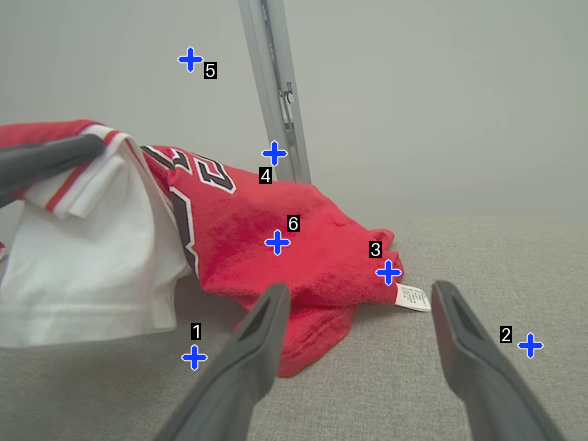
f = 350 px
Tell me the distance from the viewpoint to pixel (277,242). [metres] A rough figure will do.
0.27 m.
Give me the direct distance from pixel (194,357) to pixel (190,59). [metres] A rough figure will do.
0.63 m.
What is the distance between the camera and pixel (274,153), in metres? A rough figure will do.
0.76 m.
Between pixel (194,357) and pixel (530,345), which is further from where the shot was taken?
Pixel (194,357).
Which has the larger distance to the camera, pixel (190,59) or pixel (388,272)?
Pixel (190,59).
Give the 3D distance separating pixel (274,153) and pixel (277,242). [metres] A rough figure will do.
0.51 m.
